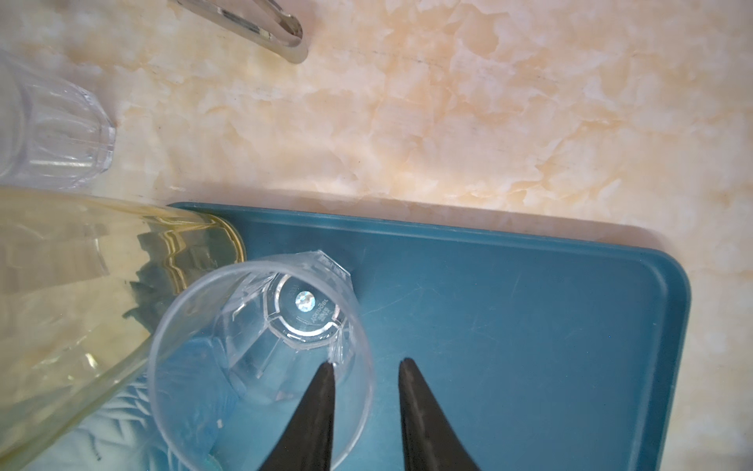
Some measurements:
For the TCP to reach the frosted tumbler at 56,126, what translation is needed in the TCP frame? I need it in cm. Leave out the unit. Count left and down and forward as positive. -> [20.7, -6.2, 12.8]
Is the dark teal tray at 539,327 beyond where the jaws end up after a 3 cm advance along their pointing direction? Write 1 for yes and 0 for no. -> 1
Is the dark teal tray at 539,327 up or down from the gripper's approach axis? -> down
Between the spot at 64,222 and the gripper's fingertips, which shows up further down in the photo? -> the gripper's fingertips
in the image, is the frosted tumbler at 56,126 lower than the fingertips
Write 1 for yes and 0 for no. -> 0
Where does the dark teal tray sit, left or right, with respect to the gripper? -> right
